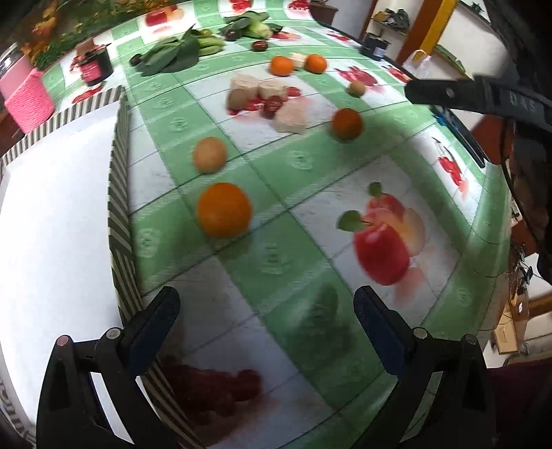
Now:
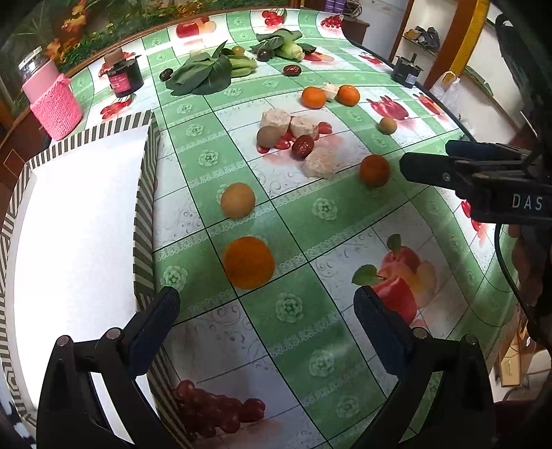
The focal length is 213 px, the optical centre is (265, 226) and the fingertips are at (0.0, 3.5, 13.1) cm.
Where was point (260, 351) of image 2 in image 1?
[247, 311]
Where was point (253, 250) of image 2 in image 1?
[228, 199]
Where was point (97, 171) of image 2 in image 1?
[71, 153]
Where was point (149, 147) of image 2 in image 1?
[121, 120]
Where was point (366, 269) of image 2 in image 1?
[350, 215]
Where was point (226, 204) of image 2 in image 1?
[198, 160]
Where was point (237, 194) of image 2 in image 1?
[208, 148]
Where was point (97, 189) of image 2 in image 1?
[71, 168]
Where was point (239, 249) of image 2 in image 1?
[214, 200]
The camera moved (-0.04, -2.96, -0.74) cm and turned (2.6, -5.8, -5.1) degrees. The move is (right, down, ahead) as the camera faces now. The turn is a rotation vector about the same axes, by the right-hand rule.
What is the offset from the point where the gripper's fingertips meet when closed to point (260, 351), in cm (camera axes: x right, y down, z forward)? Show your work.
Match in image 1: (247, 311)
Lens distortion: too large to triangulate
Estimated depth ≈ 12.8 cm
Right of the camera ≈ -0.3 cm
Down from the camera ≈ 8.6 cm
From the fingertips = (right, down, depth) − fingertips = (-0.3, 8.6, 12.8) − (0.0, 3.5, 13.1) = (-0.3, 5.1, -0.3) cm
Is that point where the fingertips would close? no
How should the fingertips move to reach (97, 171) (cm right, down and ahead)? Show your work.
Match in image 1: (71, 153)
Lens distortion: too large to triangulate
Estimated depth ≈ 17.8 cm
Right of the camera ≈ -18.9 cm
Down from the camera ≈ -6.2 cm
From the fingertips = (right, down, depth) − fingertips = (-18.9, -6.2, 17.8) − (0.0, 3.5, 13.1) = (-18.9, -9.7, 4.7) cm
Is that point where the fingertips would close? no
